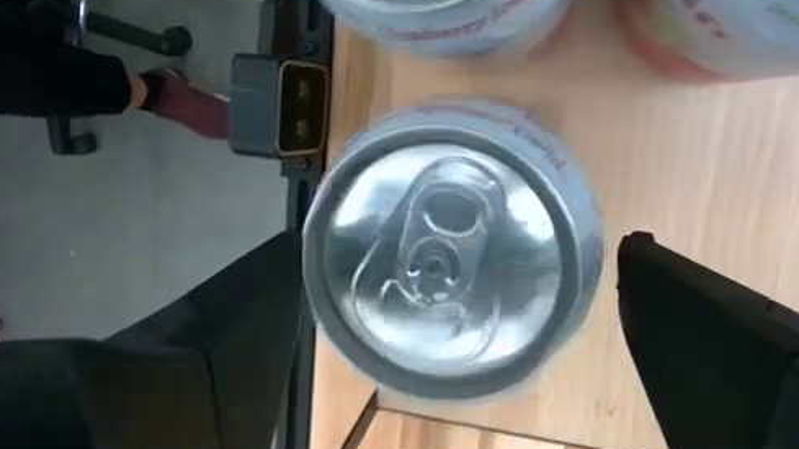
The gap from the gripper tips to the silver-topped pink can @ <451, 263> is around 14 millimeters.
